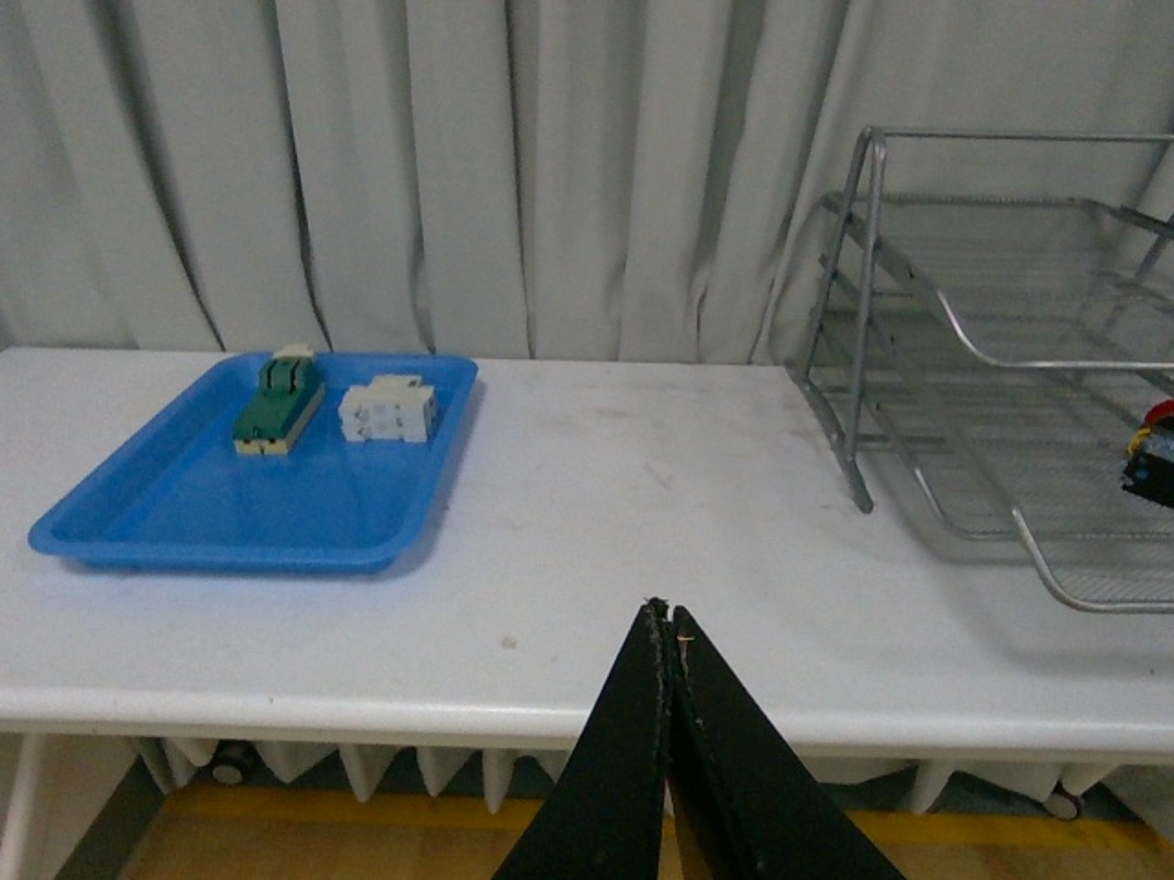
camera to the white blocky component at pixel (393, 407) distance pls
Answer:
About 25 inches.
